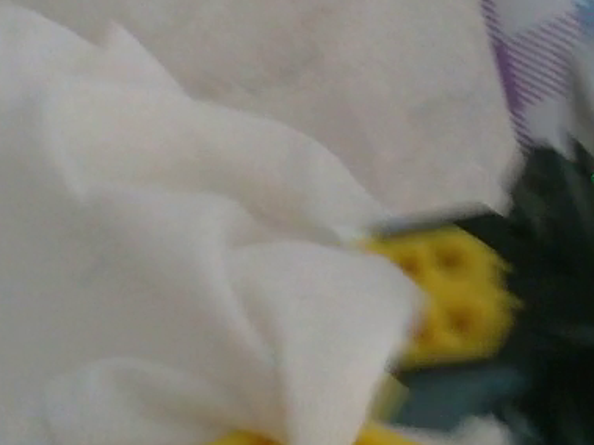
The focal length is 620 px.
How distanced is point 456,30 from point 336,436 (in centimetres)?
62.2

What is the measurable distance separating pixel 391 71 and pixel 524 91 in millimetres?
296

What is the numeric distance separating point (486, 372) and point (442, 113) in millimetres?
456

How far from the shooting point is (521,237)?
0.179 meters

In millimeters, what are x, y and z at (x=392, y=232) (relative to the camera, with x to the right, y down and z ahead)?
(29, 3, 189)

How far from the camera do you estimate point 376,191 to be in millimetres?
481

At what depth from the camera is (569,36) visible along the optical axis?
0.702m

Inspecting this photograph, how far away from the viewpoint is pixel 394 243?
7.27 inches

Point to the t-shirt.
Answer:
[127,311]

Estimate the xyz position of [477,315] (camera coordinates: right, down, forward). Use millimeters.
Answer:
(48, 25, 165)

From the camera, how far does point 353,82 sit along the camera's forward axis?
0.486 metres

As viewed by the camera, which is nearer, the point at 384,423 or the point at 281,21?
the point at 384,423

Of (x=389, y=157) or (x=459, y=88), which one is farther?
(x=459, y=88)

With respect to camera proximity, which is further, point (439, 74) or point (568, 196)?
point (439, 74)

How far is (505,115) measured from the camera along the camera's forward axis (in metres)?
0.680

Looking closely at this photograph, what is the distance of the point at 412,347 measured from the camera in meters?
0.164

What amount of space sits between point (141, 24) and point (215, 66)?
0.174 feet

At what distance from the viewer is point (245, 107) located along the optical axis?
39.7 cm
